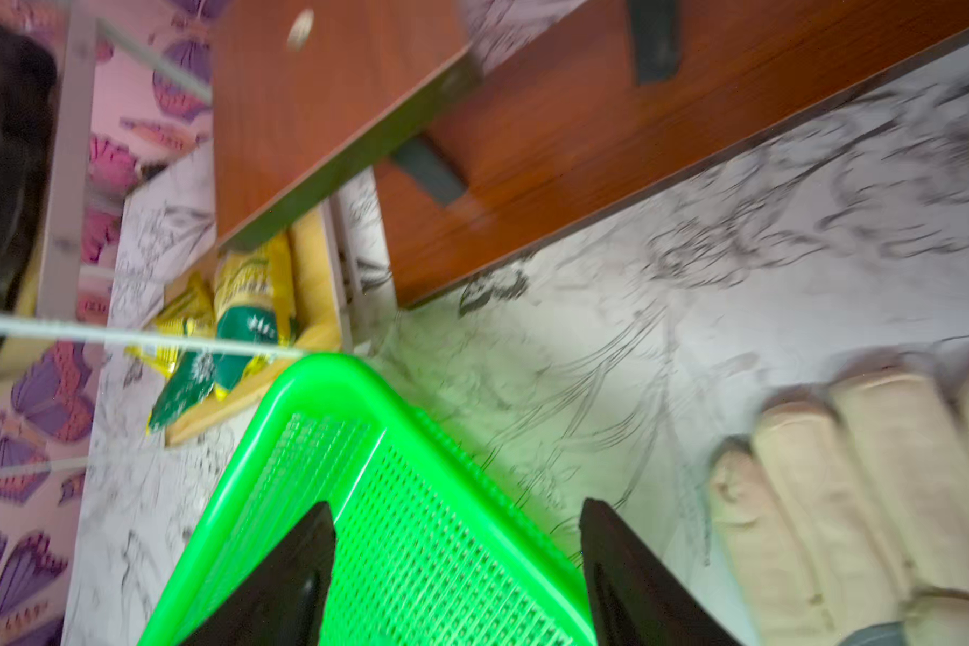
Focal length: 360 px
Query: what's the in-plane offset to the green basket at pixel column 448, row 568 from the tool tip's line
Roughly is fine.
Result: 1 centimetre left, 18 centimetres down.
Query: If you want to line up with the beige glove at pixel column 850, row 517, is it a left or a right move?
Result: Right.
Query: How much reach is still needed along the approach axis to get level with the beige glove at pixel column 850, row 517? Roughly is fine.
Result: 5 centimetres.
